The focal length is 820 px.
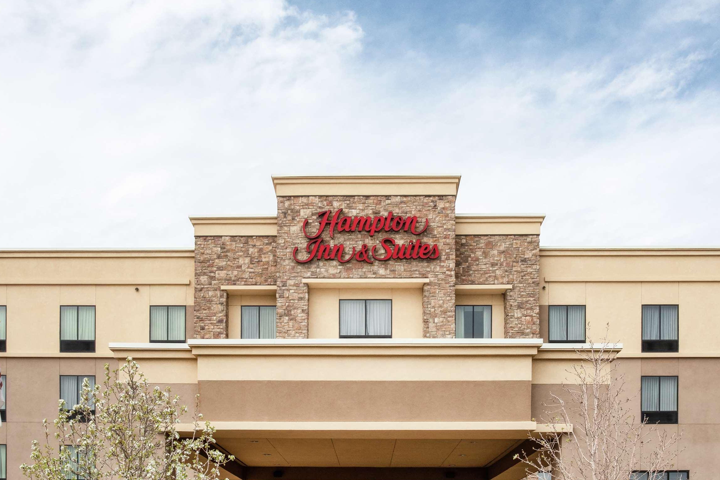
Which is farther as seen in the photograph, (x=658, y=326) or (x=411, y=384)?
(x=658, y=326)

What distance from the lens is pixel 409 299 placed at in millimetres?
34917

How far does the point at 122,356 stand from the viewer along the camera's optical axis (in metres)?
27.1

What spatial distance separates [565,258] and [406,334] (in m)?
8.01

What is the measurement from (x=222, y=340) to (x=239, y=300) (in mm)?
14791

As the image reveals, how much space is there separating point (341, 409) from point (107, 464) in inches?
382

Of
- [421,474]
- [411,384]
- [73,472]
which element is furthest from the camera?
[421,474]

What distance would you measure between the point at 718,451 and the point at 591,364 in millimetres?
16974

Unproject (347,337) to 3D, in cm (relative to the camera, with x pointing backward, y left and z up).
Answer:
(-3504, 51, -417)

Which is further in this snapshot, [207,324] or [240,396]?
[207,324]

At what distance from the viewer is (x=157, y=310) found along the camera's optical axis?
37586 millimetres

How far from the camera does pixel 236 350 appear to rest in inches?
864

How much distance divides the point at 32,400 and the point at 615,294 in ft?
86.9

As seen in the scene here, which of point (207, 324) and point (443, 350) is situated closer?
point (443, 350)

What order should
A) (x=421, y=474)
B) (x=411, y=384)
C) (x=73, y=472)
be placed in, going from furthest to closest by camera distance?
1. (x=421, y=474)
2. (x=411, y=384)
3. (x=73, y=472)

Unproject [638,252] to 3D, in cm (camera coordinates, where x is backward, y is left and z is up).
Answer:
(-3610, -1233, -56)

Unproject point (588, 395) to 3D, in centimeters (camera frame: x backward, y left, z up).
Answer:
(-2090, -592, -402)

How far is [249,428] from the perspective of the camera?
21.5 meters

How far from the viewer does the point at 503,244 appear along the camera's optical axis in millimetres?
35416

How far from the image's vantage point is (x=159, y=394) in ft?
42.1

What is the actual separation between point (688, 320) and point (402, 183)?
1406cm

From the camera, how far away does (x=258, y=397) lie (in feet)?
71.5

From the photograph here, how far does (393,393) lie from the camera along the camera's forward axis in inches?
852
